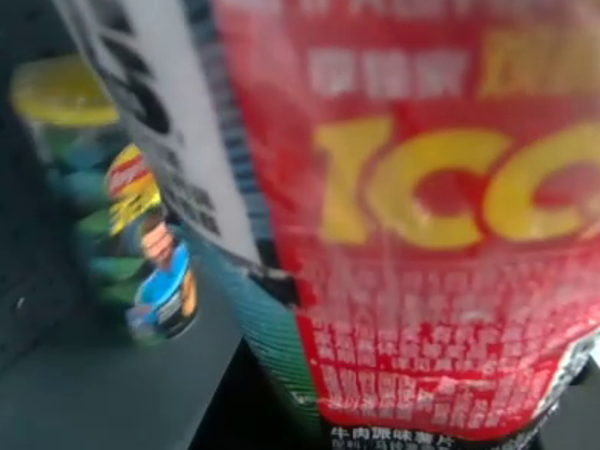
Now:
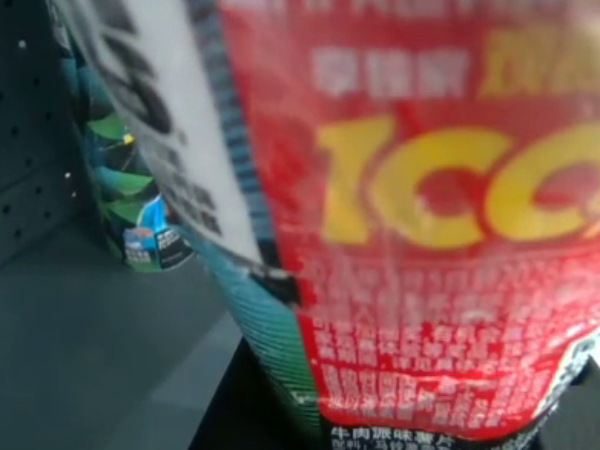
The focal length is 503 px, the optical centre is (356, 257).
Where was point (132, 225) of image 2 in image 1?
[131, 305]
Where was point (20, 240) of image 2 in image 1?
[33, 330]
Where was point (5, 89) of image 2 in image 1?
[2, 199]
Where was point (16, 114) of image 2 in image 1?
[15, 218]
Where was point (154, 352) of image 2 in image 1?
[165, 421]
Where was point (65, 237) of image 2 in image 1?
[75, 320]
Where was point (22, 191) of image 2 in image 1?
[29, 285]
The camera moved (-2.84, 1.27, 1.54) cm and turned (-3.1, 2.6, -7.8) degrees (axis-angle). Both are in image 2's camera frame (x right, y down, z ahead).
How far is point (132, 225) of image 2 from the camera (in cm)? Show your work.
Match in image 1: (131, 305)
Lens distortion: small
With the camera's turn undone = (131, 305) rotated by (3.1, -2.6, 7.8) degrees = (101, 245)
Parallax in x = 101 - 132 = -31 px
Pixels from centre = 101 - 356 = -255 px
Depth = (focal length * move right - pixels from centre * move ahead) / parallax = (503 * (-2.84) - (-255) * 1.54) / (-31) = (-1428.52 - (-392.7)) / (-31) = -1035.82 / (-31) = 33.4 cm
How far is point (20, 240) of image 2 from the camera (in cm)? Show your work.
Match in image 1: (33, 330)
Lens distortion: small
With the camera's turn undone = (33, 330) rotated by (3.1, -2.6, 7.8) degrees = (-4, 257)
Parallax in x = -4 - 20 = -24 px
Pixels from centre = -4 - 356 = -360 px
Depth = (focal length * move right - pixels from centre * move ahead) / parallax = (503 * (-2.84) - (-360) * 1.54) / (-24) = (-1428.52 - (-554.4)) / (-24) = -874.12 / (-24) = 36.4 cm
